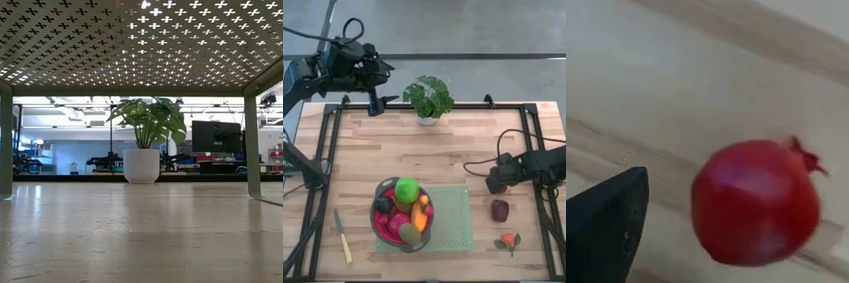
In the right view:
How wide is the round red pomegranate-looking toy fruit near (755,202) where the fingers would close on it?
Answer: 0.044 m
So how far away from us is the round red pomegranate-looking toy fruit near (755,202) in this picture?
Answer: 0.119 m
